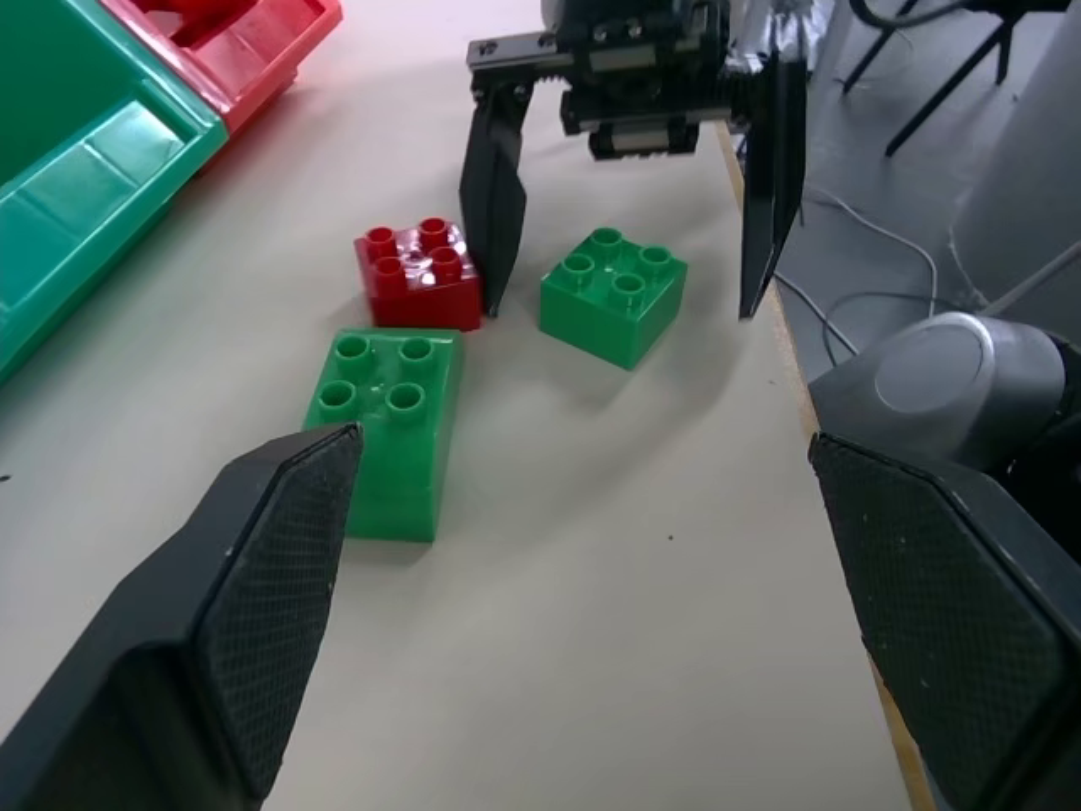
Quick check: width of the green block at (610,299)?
1.5 inches wide.
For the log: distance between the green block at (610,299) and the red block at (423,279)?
It's about 2.2 inches.
